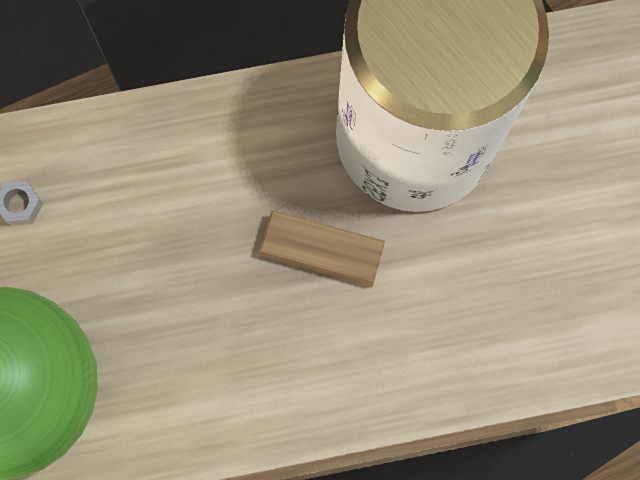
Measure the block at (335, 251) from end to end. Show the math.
Physical span ≈ 4.7 cm
Endpoints: (265, 232), (378, 263)
Span in the image = √((378 - 265)² + (263 - 232)²) = 117 px
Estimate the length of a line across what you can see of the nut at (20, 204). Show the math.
Physical span ≈ 1.7 cm
Endpoints: (19, 182), (22, 224)
Span in the image = √((22 - 19)² + (224 - 182)²) = 42 px
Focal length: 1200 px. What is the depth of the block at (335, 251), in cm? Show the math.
Depth = focal length · physical span / span in the image = 1200 · 4.7 / 117 = 48.2 cm
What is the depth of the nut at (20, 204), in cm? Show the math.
Depth = focal length · physical span / span in the image = 1200 · 1.7 / 42 = 48.6 cm
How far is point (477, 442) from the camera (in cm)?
109.5
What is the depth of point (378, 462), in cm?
109.1
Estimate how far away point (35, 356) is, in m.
0.422
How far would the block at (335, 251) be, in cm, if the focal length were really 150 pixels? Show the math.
Depth = focal length · physical span / span in the image = 150 · 4.7 / 117 = 6.0 cm
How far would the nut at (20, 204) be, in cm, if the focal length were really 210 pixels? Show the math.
Depth = focal length · physical span / span in the image = 210 · 1.7 / 42 = 8.5 cm
